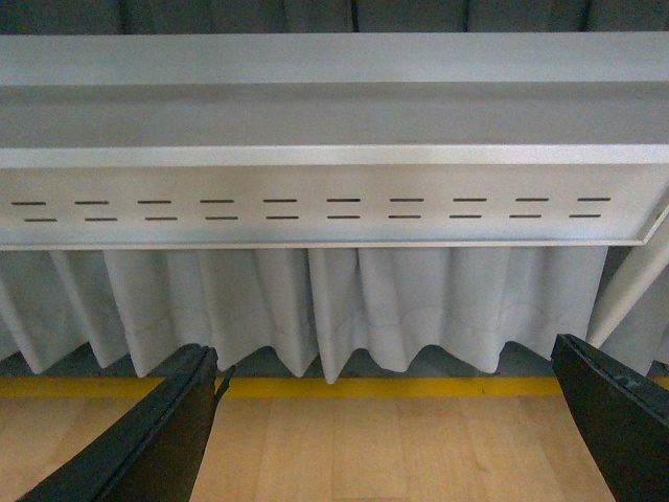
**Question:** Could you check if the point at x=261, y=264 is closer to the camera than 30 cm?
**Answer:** no

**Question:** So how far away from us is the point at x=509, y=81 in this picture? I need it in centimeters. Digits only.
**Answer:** 54.3

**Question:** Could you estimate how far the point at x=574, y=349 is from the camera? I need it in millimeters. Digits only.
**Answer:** 89

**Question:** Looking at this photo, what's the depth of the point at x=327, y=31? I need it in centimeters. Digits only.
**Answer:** 51.8

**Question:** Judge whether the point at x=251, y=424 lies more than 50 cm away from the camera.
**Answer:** yes

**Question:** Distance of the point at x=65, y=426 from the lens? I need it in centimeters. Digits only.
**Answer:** 79.2

